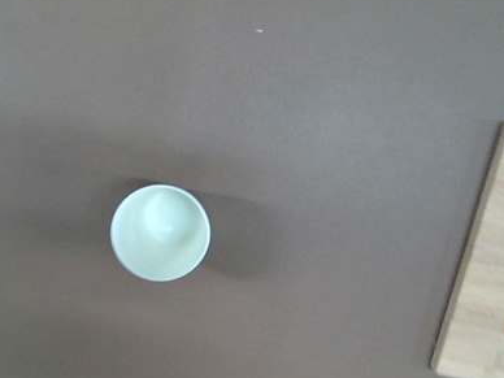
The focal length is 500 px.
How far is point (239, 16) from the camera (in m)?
0.434
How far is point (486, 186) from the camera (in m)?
0.443
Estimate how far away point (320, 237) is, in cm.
46.3
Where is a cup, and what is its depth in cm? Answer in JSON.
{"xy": [161, 229], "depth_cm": 45.9}
